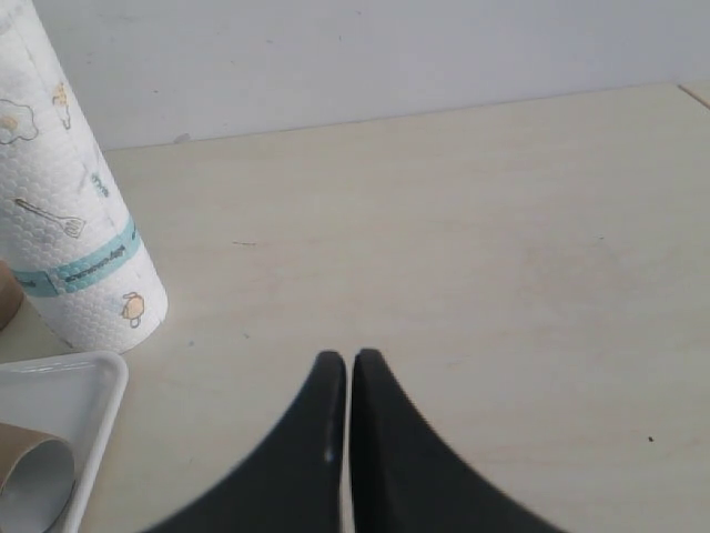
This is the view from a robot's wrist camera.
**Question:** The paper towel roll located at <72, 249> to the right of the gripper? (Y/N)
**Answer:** N

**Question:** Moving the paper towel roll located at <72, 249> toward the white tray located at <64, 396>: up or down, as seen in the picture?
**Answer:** down

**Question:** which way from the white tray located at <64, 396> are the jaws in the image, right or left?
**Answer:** right

